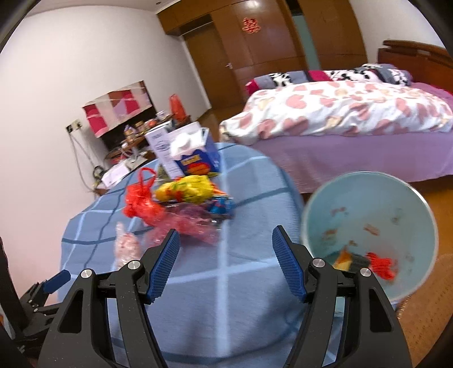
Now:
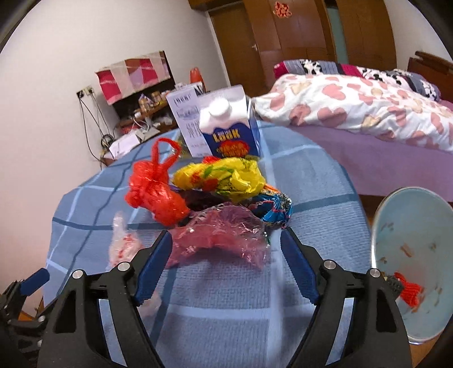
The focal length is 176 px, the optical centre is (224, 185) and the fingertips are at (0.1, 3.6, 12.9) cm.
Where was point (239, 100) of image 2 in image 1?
[196, 132]
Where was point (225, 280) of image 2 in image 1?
[192, 256]
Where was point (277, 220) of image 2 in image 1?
[222, 212]
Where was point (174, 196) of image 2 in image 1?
[156, 205]
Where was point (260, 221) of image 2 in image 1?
[211, 214]
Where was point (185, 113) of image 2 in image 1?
[160, 146]
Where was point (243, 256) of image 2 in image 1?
[201, 237]
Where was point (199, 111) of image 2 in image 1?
[170, 144]
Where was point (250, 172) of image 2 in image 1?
[200, 183]
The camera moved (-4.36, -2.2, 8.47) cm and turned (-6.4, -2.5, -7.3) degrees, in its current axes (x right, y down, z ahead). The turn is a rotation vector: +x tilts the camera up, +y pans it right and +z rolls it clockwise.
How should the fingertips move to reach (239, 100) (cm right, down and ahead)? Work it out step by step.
Match in image 1: (196, 132)
Lens distortion: too large to triangulate
Depth ≈ 21.8 cm
Right of the camera ≈ 2.1 cm
Down from the camera ≈ -11.6 cm
From the fingertips = (right, down, depth) - fingertips = (2.1, -11.6, 21.8) - (0.1, 3.6, 12.9) = (2.0, -15.2, 8.9) cm
Would closing now pinch that exact spot? no
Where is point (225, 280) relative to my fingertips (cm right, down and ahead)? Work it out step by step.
Match in image 1: (192, 256)
Lens distortion: too large to triangulate
Depth ≈ 14.1 cm
Right of the camera ≈ 0.1 cm
Down from the camera ≈ 8.5 cm
From the fingertips = (right, down, depth) - fingertips = (0.1, 8.5, 14.1) - (0.1, 3.6, 12.9) = (0.0, 4.9, 1.2) cm
Would closing now pinch that exact spot? no
